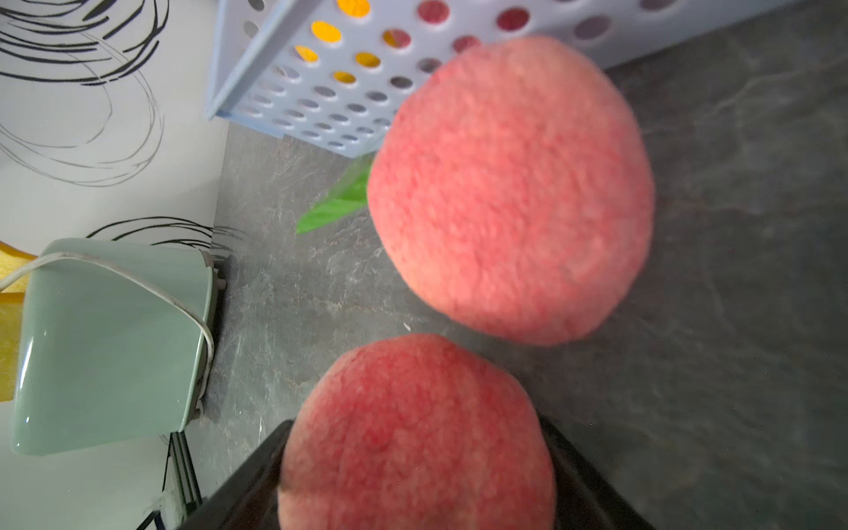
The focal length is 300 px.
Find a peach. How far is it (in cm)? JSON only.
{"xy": [416, 448], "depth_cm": 6.4}
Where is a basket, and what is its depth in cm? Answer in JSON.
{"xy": [319, 67], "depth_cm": 10.3}
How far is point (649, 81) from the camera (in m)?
0.09
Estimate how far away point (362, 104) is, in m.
0.12
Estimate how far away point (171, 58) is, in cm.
49.6
